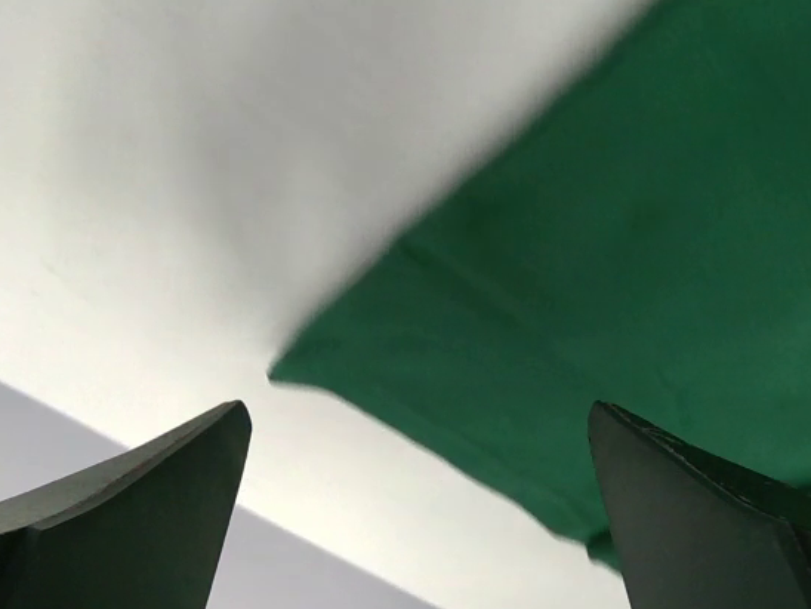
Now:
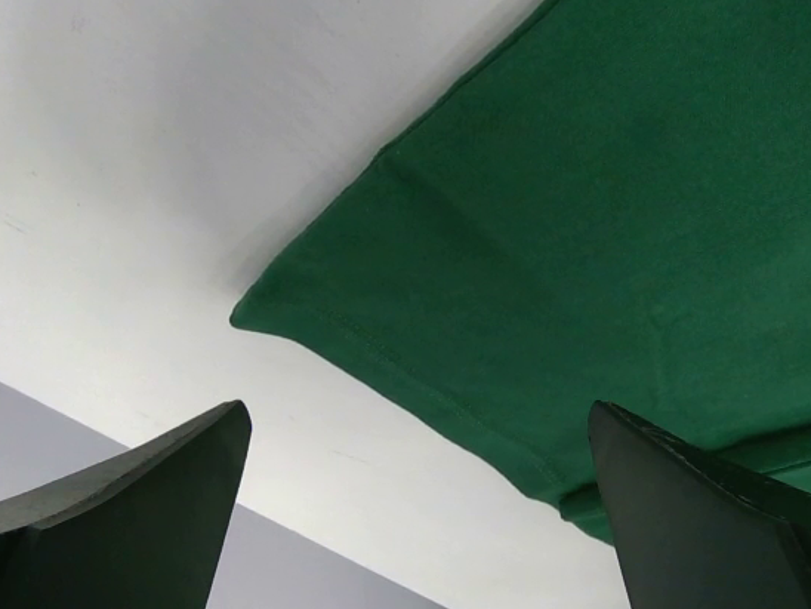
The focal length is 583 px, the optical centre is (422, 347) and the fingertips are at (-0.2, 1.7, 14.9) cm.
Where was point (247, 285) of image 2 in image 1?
[281, 345]
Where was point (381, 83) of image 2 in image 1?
[395, 180]
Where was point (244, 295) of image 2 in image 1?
[280, 353]
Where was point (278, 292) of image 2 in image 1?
[311, 352]
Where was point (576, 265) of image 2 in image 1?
[587, 333]
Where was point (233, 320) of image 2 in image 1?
[269, 376]
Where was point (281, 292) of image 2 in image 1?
[314, 352]
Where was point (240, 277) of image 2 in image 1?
[275, 340]
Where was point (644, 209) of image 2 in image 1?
[648, 285]
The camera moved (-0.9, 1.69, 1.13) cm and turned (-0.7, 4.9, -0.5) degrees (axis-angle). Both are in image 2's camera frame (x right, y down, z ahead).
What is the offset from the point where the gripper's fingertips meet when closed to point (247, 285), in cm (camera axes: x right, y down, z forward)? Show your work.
Match in image 1: (281, 345)
Lens distortion: small
With the camera's turn undone = (281, 345) rotated by (0.7, -4.9, 0.5) degrees = (227, 336)
Parallax in y = 336 - 285 = 51 px
Pixels from centre = 336 - 347 = -11 px
Depth = (focal length * move down - pixels from centre * move ahead) / parallax = (583 * 1.69 - (-11) * 1.13) / 51 = (985.27 - (-12.43)) / 51 = 997.7 / 51 = 19.6 cm
Right of the camera = (x - centre x) * depth / focal length = (247 - 422) * 19.6 / 583 = -5.9 cm
Down from the camera = (y - centre y) * depth / focal length = (285 - 347) * 19.6 / 583 = -2.1 cm
From the fingertips = (right, down, depth) - fingertips = (-5.9, -2.1, 19.6) - (-0.2, 1.7, 14.9) = (-5.7, -3.8, 4.7) cm
Would the fingertips close on that exact spot? no
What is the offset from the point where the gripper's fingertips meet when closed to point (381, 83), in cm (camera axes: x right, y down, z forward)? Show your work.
Match in image 1: (395, 180)
Lens distortion: small
With the camera's turn undone = (395, 180) rotated by (0.7, -4.9, 0.5) degrees = (346, 171)
Parallax in y = 171 - 83 = 88 px
Pixels from centre = 171 - 347 = -176 px
Depth = (focal length * move down - pixels from centre * move ahead) / parallax = (583 * 1.69 - (-176) * 1.13) / 88 = (985.27 - (-198.88)) / 88 = 1184.15 / 88 = 13.5 cm
Right of the camera = (x - centre x) * depth / focal length = (381 - 422) * 13.5 / 583 = -0.9 cm
Down from the camera = (y - centre y) * depth / focal length = (83 - 347) * 13.5 / 583 = -6.1 cm
From the fingertips = (right, down, depth) - fingertips = (-0.9, -6.1, 13.5) - (-0.2, 1.7, 14.9) = (-0.7, -7.8, -1.4) cm
Would the fingertips close on that exact spot? no
